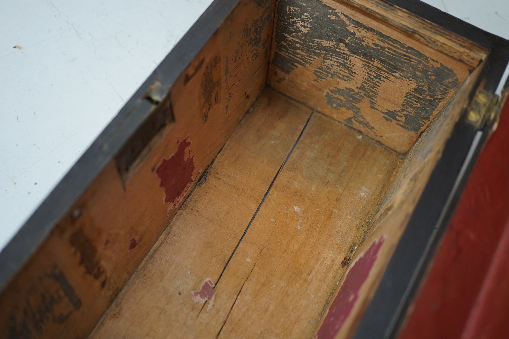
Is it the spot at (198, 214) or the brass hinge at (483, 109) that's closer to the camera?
The brass hinge at (483, 109).

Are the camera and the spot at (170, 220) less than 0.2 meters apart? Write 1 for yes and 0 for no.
0

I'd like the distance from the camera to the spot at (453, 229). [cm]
About 34.6 centimeters.

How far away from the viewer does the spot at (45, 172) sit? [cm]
About 52.5 centimeters.

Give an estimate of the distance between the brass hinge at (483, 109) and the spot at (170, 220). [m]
About 0.223 meters.

